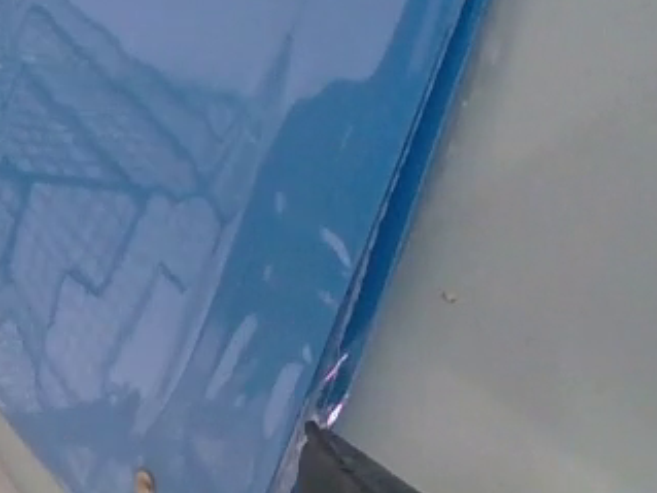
Q: Check whether point (x=398, y=40) lies at a greater depth than point (x=126, y=304). Write 1 for yes and 0 for no.
A: 0
Q: Is point (x=79, y=407) more in the foreground than point (x=627, y=163)? Write 1 for yes and 0 for no.
A: 0
Q: Who's farther from the camera here, point (x=134, y=174) or point (x=651, y=275)? Use a full sentence.
A: Comparing point (x=651, y=275) and point (x=134, y=174), the more distant object is point (x=134, y=174).
Q: Distance of point (x=134, y=174) relative to point (x=79, y=407)? Use a full sentence.
A: distance from point (x=79, y=407) to point (x=134, y=174) is roughly 6.7 centimeters
Q: Tell me how far it is between point (x=651, y=275) and point (x=398, y=40). Use a full sentence.
A: A string stretched from point (x=651, y=275) to point (x=398, y=40) would measure 5.2 centimeters.
Q: Please tell me the depth of point (x=145, y=192) as seen from the camera. Use a full sentence.
A: Point (x=145, y=192) sits 19.8 centimeters from the camera.
Q: Give me the direct distance from point (x=126, y=304) to point (x=145, y=192). Use a full sentence.
A: The actual distance between point (x=126, y=304) and point (x=145, y=192) is close to 2.8 centimeters.
